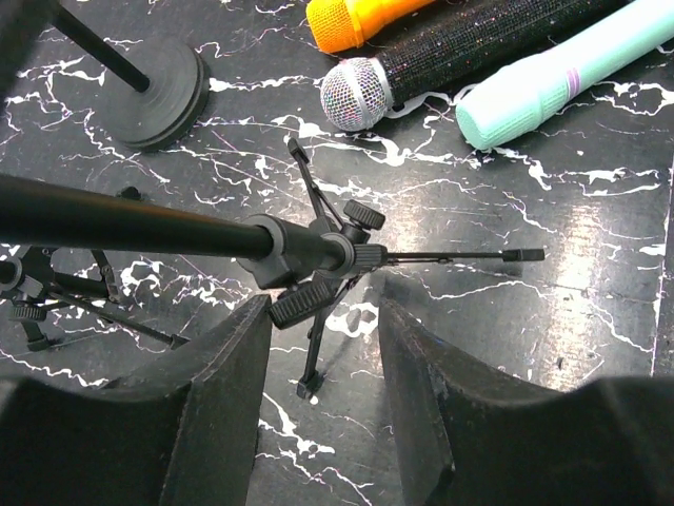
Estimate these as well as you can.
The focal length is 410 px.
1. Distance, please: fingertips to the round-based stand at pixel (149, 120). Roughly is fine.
31 cm.
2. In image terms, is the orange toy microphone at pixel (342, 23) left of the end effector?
No.
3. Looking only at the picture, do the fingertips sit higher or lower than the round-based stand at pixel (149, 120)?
Lower.
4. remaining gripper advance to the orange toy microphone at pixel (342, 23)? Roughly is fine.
25 cm.
